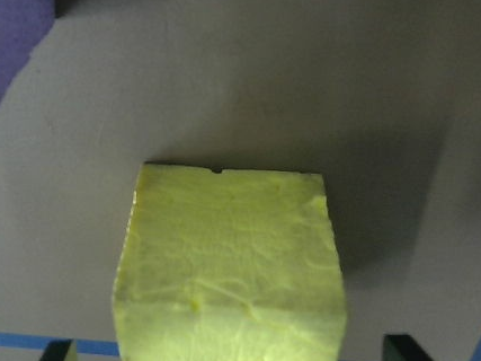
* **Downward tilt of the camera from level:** 54 degrees
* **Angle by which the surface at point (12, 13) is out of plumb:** 0 degrees
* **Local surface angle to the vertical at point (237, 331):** 88 degrees
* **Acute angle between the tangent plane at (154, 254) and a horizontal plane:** 90 degrees
